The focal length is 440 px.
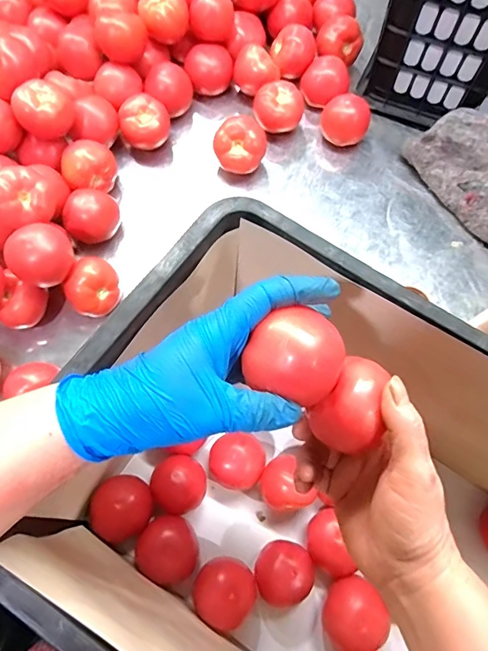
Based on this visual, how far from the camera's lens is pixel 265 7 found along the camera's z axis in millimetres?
711

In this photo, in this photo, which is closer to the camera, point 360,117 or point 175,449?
point 175,449

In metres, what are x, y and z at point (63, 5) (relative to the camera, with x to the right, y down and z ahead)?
(-0.276, -0.491, 0.681)

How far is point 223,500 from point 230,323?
328 mm

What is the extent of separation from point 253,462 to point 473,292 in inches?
15.85

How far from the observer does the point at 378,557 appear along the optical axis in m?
0.27

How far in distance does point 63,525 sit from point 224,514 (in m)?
0.18

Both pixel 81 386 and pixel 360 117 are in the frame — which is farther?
pixel 360 117

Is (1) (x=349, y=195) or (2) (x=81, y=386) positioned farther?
(1) (x=349, y=195)

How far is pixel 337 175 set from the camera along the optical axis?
27.52 inches

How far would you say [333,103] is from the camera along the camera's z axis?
0.68m

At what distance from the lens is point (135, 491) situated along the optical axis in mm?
480

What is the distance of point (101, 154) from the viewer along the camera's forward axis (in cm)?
62.2

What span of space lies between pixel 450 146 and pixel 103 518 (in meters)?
0.67

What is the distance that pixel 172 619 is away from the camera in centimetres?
38.3

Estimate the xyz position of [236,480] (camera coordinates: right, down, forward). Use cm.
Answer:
(-0.8, 17.4, 49.8)

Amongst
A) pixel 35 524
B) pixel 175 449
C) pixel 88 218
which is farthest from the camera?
pixel 88 218

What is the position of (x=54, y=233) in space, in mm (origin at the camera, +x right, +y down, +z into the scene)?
(-229, -111, 536)

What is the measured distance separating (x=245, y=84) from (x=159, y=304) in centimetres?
50.4

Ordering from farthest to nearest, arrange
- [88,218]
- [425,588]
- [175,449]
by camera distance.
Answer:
[88,218]
[175,449]
[425,588]

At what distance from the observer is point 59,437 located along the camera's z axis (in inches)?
9.62

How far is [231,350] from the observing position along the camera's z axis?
0.27 m

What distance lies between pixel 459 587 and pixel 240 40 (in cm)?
77.0
